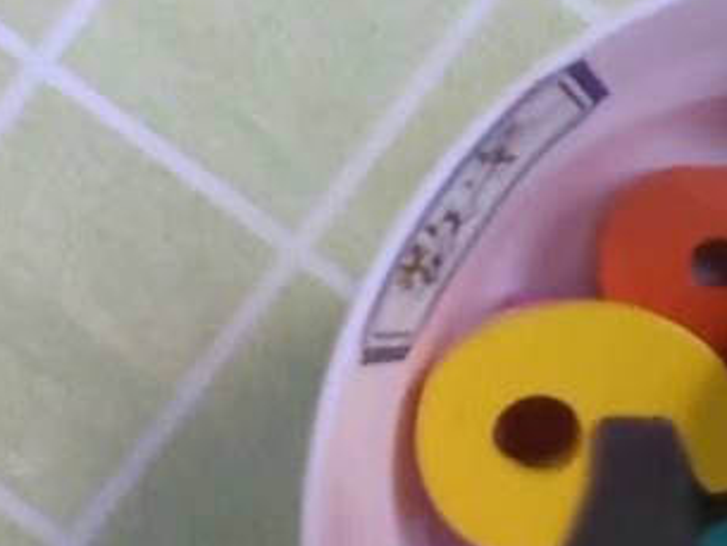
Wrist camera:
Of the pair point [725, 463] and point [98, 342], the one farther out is point [98, 342].
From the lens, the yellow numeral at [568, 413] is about 0.17 metres away.
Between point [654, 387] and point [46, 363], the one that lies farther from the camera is point [46, 363].
